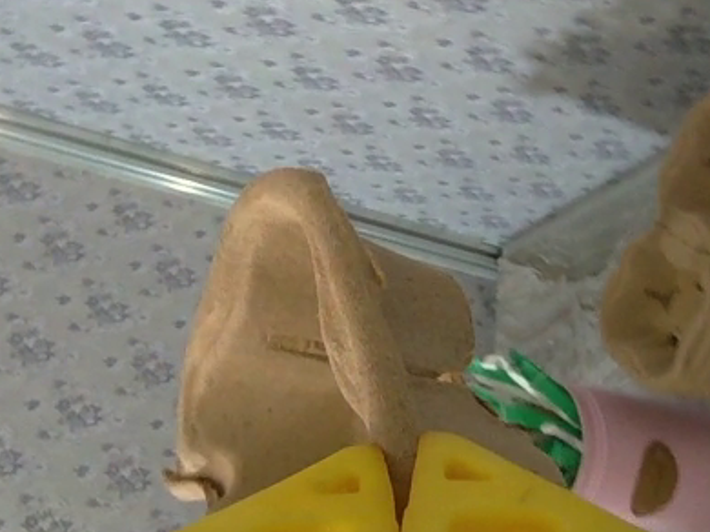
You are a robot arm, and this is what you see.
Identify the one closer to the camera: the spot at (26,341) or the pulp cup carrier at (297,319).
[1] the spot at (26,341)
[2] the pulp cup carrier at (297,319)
2
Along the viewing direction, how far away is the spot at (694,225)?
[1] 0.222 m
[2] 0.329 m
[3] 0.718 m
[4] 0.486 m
4
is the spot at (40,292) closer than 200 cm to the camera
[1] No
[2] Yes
2
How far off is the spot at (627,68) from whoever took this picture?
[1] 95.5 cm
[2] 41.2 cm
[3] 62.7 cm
3
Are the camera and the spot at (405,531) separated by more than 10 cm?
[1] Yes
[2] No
2
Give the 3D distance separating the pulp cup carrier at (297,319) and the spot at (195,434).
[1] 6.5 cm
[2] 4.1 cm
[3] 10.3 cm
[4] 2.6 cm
2
